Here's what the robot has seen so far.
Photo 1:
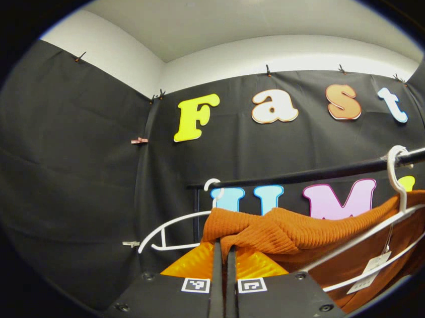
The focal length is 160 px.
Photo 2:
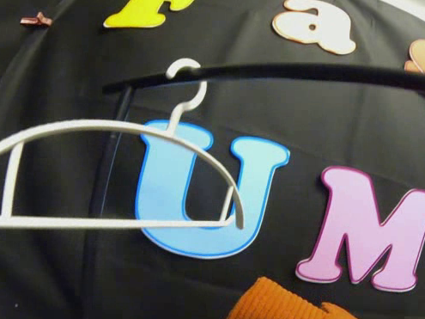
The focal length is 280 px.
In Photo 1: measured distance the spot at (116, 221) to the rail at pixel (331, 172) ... 0.992 metres
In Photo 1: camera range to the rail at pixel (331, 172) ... 0.172 metres
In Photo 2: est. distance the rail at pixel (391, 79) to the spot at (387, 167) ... 0.509 metres
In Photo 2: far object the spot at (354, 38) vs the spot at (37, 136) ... the spot at (354, 38)
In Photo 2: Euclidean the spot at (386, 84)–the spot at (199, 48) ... 0.572 metres
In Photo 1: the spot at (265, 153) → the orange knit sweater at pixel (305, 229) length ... 0.619 metres
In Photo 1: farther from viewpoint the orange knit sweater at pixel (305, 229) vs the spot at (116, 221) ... the spot at (116, 221)
